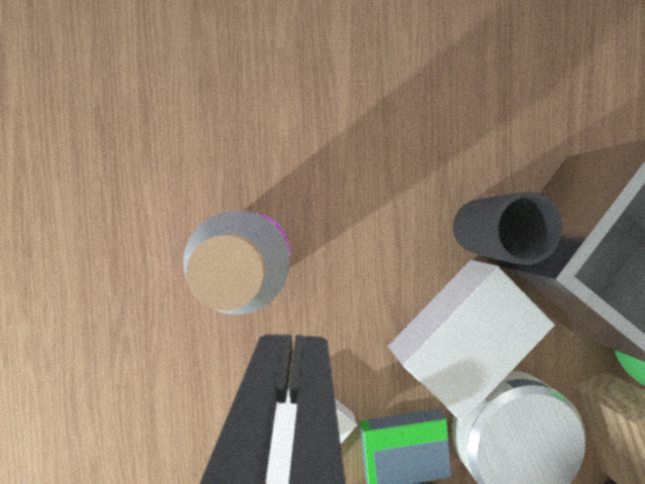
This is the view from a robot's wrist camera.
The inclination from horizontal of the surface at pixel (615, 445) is 90 deg.
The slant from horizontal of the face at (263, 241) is 62 deg.
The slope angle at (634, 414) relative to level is 90 deg.
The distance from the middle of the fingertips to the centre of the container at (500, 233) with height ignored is 0.14 metres.
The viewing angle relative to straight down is 6 deg.
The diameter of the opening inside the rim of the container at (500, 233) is 0.04 metres.
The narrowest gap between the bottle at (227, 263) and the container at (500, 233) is 0.12 metres.
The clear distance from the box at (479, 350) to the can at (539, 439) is 0.01 metres.
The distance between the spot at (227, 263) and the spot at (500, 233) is 0.21 metres.
